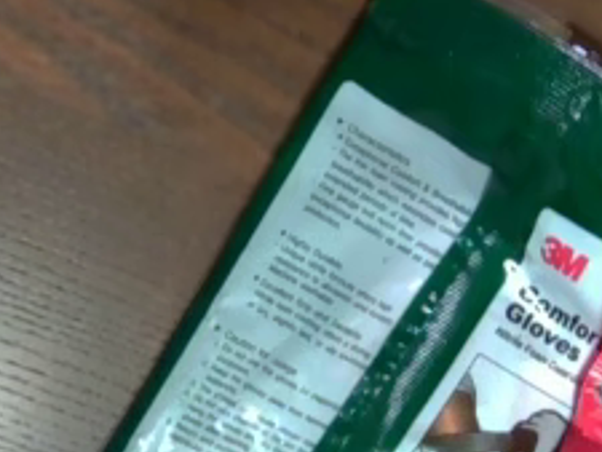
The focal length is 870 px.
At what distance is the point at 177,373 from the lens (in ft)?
0.834

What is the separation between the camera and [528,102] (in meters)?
0.267

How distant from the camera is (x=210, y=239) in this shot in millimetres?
259

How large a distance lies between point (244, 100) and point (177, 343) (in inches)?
2.93

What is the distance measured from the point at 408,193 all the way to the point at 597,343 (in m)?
0.073

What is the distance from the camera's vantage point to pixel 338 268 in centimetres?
25.6

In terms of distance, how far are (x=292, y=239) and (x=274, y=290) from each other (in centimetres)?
1.6

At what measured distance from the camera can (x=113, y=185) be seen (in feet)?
0.827

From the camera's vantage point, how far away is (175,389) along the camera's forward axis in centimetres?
25.5

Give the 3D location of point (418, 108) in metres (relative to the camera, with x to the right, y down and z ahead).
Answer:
(0.032, -0.033, 0.259)

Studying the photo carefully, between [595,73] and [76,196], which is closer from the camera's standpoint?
[76,196]

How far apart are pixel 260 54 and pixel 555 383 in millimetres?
130

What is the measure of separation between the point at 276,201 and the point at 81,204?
5.7 centimetres

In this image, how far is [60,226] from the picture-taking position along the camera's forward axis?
0.251m

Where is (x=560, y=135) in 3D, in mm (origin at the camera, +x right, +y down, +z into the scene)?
(74, -26, 269)

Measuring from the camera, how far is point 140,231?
0.255 meters

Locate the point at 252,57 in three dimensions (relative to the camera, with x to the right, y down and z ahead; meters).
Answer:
(-0.015, -0.048, 0.254)

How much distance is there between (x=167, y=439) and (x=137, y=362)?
2.5cm

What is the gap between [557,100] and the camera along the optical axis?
26.9 cm
